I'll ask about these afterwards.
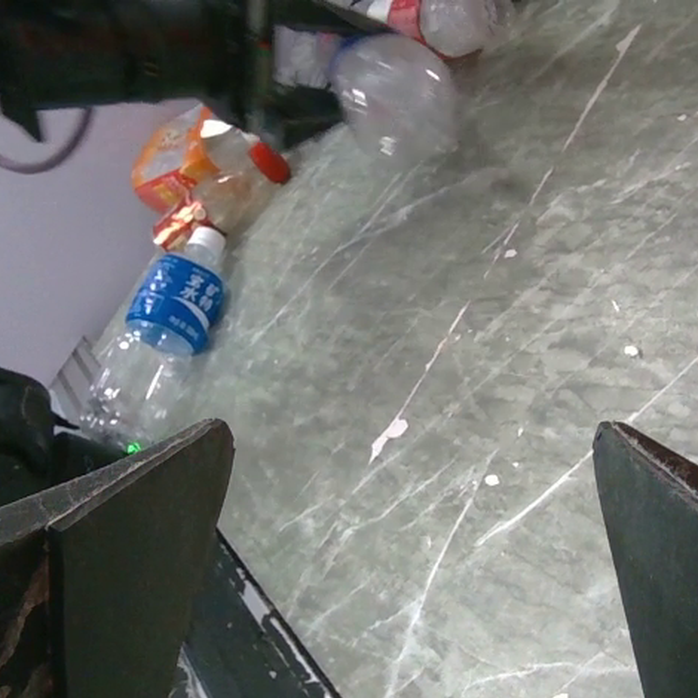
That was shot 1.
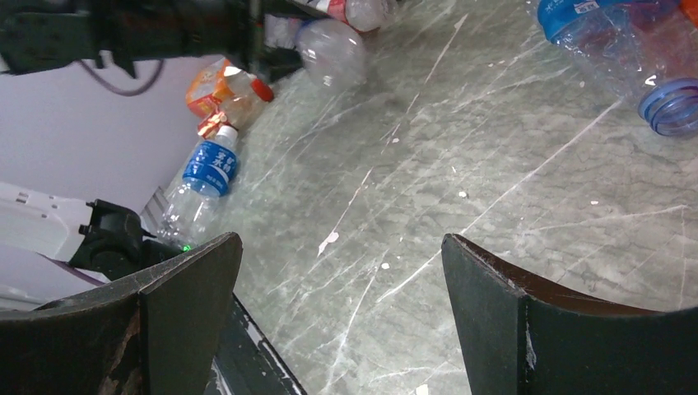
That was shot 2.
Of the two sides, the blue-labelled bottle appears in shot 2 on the left.
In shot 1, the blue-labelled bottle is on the left.
